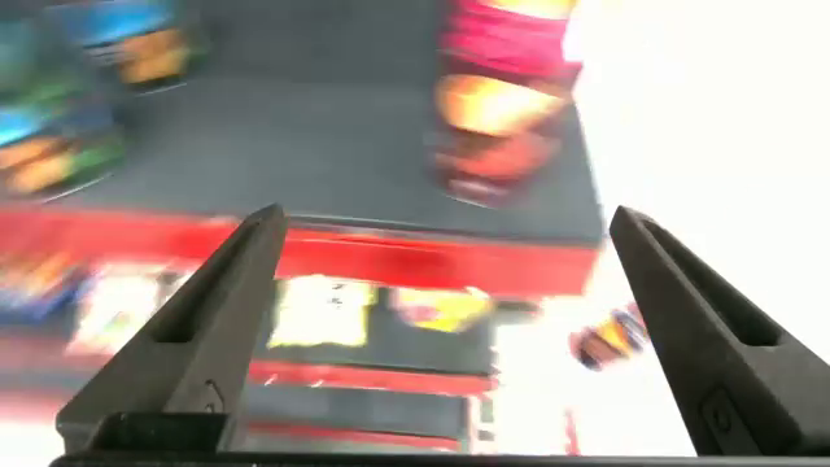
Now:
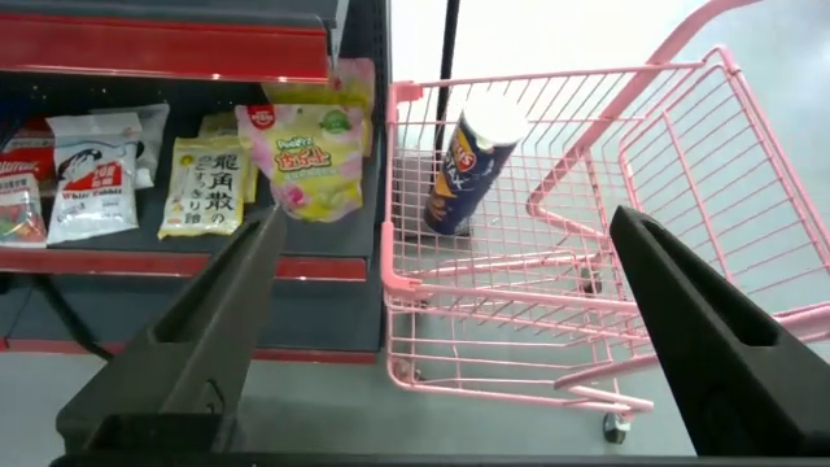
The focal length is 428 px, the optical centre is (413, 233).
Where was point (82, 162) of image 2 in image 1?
hidden
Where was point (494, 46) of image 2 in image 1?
hidden
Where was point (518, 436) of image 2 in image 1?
out of view
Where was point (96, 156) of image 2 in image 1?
hidden
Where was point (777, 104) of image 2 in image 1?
out of view
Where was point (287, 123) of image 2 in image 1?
hidden
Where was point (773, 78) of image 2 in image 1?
out of view
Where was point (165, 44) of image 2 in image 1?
[410, 263]
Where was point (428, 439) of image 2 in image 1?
out of view
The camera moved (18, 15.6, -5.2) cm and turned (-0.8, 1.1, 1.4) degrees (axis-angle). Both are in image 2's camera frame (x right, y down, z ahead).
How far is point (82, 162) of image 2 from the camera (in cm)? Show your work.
Match in image 1: hidden, so can't triangulate
Depth by eye: about 68.6 cm
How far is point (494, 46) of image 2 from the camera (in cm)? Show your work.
Match in image 1: hidden, so can't triangulate
Depth by eye: about 183.0 cm
